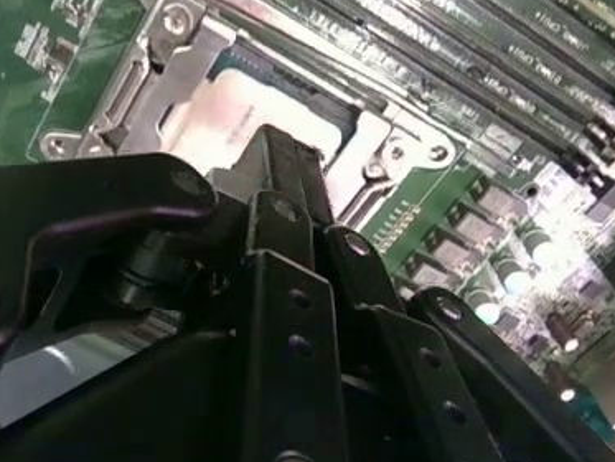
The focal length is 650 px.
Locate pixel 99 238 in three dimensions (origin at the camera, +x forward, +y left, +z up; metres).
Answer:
(0.093, 0.030, -0.001)

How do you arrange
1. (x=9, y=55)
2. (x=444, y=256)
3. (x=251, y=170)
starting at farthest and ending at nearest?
(x=444, y=256)
(x=9, y=55)
(x=251, y=170)

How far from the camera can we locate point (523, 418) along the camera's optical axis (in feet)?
0.343

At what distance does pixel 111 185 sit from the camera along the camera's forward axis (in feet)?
0.322

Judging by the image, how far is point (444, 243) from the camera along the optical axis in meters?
0.204

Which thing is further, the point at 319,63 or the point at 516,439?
the point at 319,63

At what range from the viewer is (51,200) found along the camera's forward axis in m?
0.087

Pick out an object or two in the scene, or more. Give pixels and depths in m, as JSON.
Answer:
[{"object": "cpu", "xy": [234, 113], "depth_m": 0.176}]

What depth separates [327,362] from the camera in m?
0.084

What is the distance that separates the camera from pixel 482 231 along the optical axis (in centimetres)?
20.3

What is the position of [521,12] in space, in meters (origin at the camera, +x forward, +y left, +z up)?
(0.173, -0.055, 0.057)

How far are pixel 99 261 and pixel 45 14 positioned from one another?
9.6 cm

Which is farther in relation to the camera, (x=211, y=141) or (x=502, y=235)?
(x=502, y=235)

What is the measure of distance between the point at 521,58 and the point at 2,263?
0.152 metres

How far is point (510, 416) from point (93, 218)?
0.231 ft

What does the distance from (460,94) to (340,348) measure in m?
0.103

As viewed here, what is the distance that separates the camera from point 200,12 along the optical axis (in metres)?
0.164

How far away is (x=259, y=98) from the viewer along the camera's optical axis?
0.573 feet
